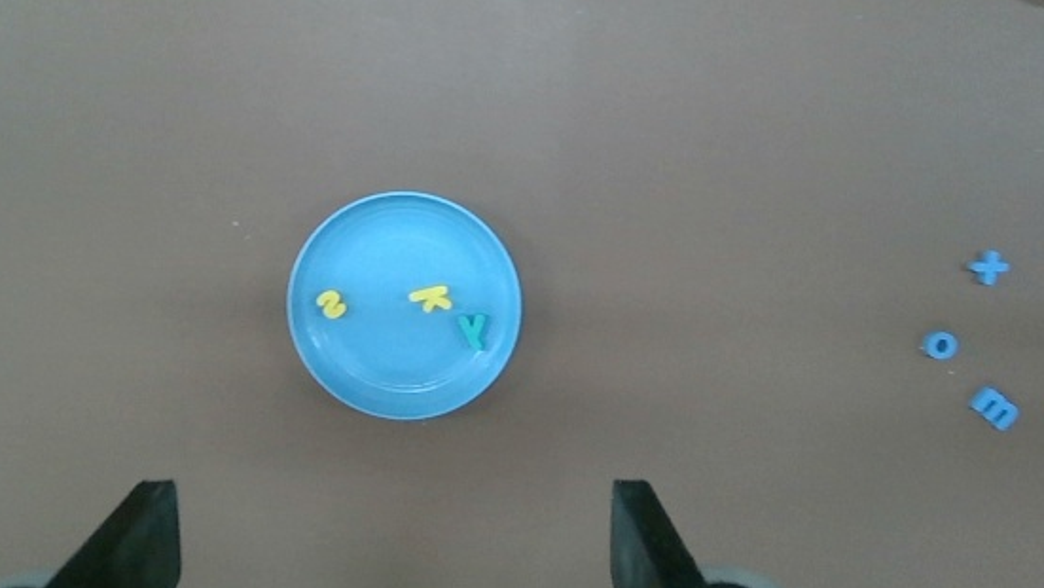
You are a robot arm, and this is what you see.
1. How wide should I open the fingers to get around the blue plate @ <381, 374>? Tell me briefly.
Around 20.0 cm across.
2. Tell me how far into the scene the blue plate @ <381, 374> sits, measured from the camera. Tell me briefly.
65.3 cm, roughly.
